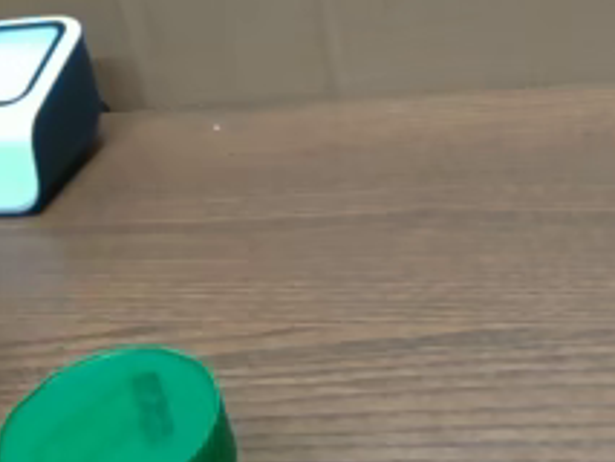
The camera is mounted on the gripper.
- The spot at pixel column 382, row 157 is how far from the camera (millimeters)? Roughly is fine.
- 562 millimeters
- camera to the spot at pixel column 85, row 246 distance pls
[millimeters] Roughly is fine.
- 532 millimeters
- For this image, determine the depth of the spot at pixel column 177, row 15. [millimeters] Roughly is fine.
- 649 millimeters
- Estimate depth: the spot at pixel column 157, row 111. [millimeters] Roughly is fine.
- 687 millimeters
- For this image, determine the depth of the spot at pixel column 105, row 154. [millimeters] Roughly is fine.
- 634 millimeters
- Work out how far the spot at pixel column 535, row 353 is from the camera's viewpoint. [millimeters] Roughly is fine.
- 392 millimeters
- Estimate the camera's range to the spot at pixel column 486, row 36. [millimeters] Roughly is fine.
- 605 millimeters
- Please determine how far apart the spot at pixel column 105, row 154 and the spot at pixel column 535, row 353 are. [millimeters] Roughly is fine.
- 350 millimeters
